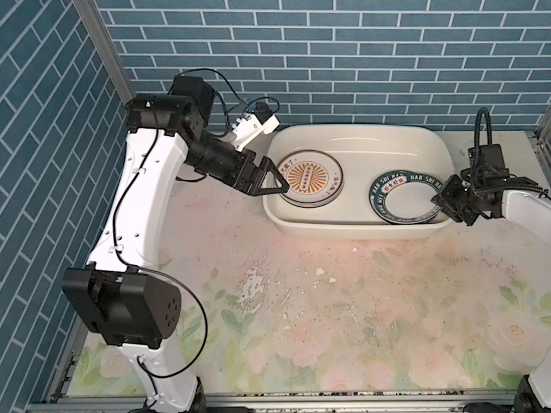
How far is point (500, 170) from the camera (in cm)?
78.2
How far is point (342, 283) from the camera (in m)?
0.939
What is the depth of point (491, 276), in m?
0.959
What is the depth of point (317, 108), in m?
1.202
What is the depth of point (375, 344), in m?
0.857
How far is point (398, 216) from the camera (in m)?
1.002
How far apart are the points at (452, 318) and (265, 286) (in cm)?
41.3
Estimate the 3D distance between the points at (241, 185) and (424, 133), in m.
0.635
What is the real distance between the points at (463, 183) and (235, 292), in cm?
55.3
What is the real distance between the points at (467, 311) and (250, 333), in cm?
46.5
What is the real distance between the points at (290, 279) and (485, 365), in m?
0.440
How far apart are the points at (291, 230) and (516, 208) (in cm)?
50.4
